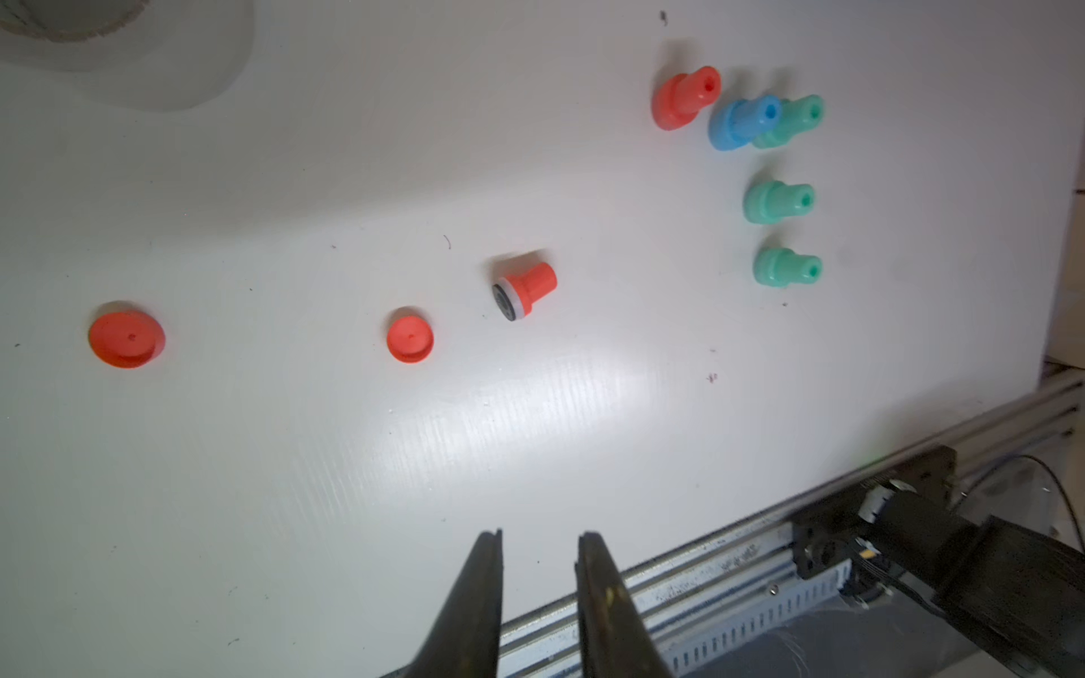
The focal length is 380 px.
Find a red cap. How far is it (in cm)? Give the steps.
Pixel: (126, 335)
Edges: (123, 311), (131, 368)
Span in pixels = sqrt((131 - 123)^2 + (368 - 311)^2) = 58 px
Physical span ≈ 2.7 cm
Depth = focal length * physical span / span in pixels = 380 * 2.7 / 58 = 17.7 cm
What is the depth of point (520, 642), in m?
0.30
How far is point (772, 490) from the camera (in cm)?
33.7
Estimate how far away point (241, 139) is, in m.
0.18
